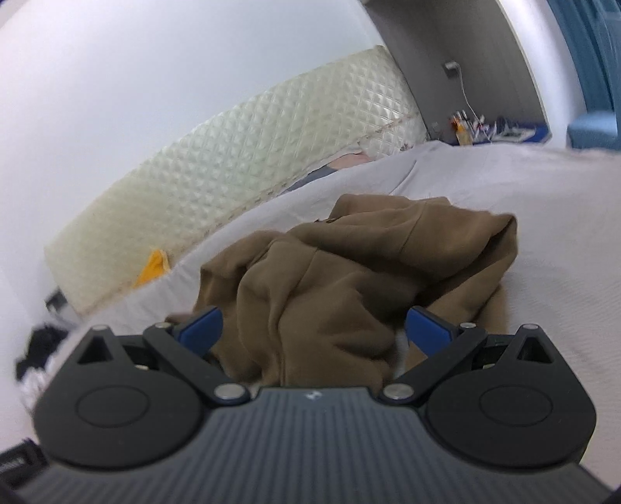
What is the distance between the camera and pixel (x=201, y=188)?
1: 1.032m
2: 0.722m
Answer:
1
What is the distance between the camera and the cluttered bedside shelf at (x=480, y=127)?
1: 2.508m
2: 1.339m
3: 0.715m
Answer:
2
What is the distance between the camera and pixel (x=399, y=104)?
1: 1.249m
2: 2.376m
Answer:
1
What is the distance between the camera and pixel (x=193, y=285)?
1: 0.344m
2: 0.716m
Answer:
2
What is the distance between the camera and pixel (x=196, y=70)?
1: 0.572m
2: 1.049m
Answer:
2
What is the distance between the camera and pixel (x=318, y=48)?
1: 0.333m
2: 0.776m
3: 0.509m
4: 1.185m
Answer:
4
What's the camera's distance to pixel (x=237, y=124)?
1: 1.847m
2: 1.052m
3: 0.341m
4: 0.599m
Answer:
2
